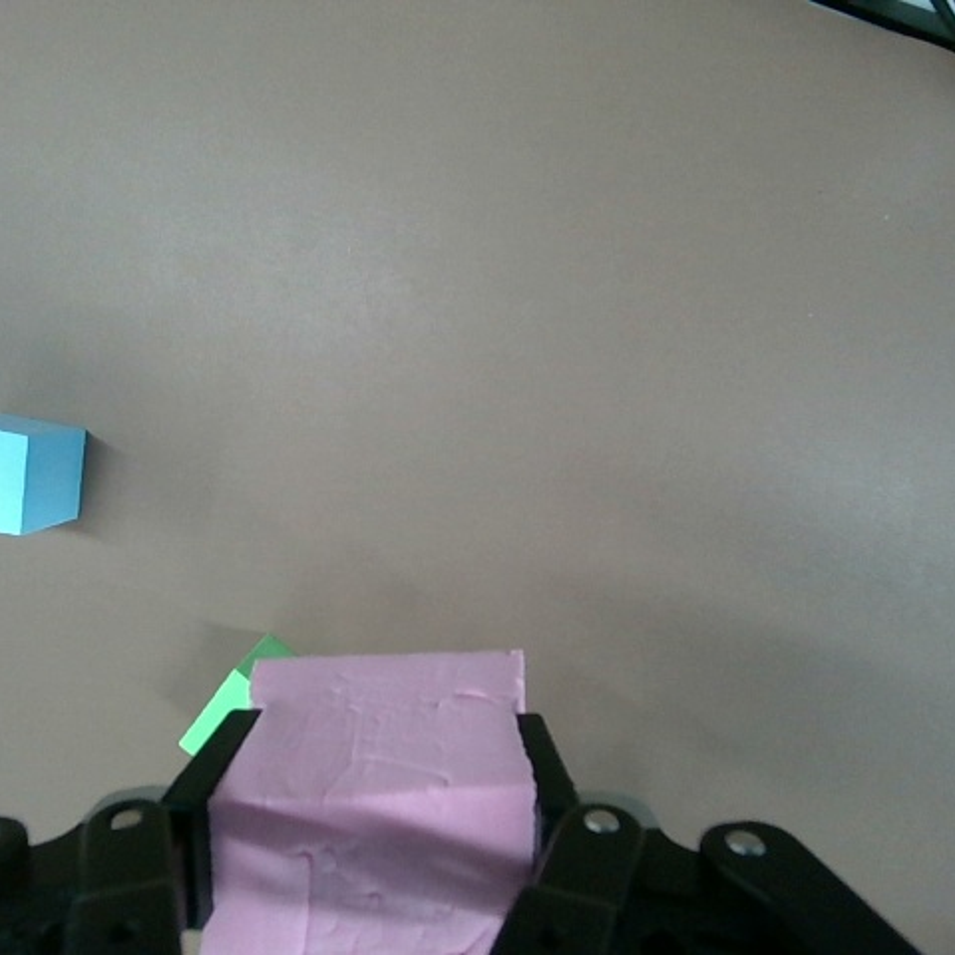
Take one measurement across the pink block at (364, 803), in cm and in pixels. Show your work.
True span ≈ 5.5 cm
Edges: (209, 803), (536, 803)
Span in pixels = 536 − 209 = 327 px
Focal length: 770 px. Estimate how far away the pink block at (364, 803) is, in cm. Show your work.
Distance = focal length × true span ÷ span in pixels = 770 × 5.5 ÷ 327 = 13.0 cm
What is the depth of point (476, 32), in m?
0.435
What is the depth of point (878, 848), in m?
0.472
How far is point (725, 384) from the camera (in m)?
0.446
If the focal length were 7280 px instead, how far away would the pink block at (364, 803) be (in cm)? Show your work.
Distance = focal length × true span ÷ span in pixels = 7280 × 5.5 ÷ 327 = 122.4 cm
